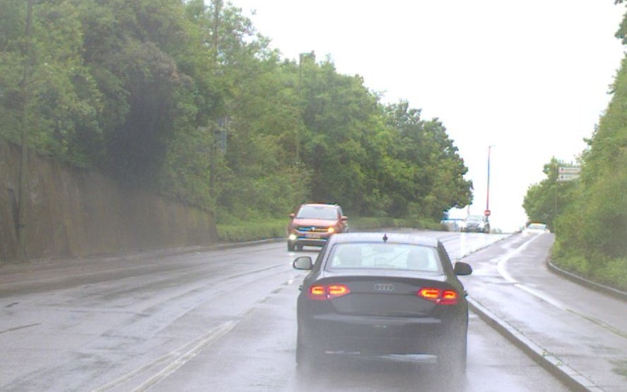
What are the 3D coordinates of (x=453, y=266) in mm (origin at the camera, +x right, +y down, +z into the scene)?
(1362, 687, 23759)

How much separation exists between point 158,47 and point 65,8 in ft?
7.60

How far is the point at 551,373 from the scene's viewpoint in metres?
24.5

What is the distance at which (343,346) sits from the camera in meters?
24.0

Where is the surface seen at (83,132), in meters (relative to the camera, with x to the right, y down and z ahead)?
(-5.35, -1.46, 56.88)

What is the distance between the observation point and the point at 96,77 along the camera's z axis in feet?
189

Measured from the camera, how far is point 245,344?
27.9 meters

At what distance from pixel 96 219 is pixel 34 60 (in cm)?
913

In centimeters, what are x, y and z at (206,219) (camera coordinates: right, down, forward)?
(-321, 69, 7328)

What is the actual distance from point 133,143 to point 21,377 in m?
44.2

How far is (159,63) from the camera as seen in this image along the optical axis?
60.5 m

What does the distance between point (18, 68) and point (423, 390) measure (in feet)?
84.9

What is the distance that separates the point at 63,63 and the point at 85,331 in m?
23.4

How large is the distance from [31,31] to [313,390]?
32089 mm

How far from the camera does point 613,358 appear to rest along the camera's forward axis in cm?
2551

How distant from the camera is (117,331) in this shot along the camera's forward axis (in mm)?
29706

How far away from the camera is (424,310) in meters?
23.7

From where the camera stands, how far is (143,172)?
64509 mm
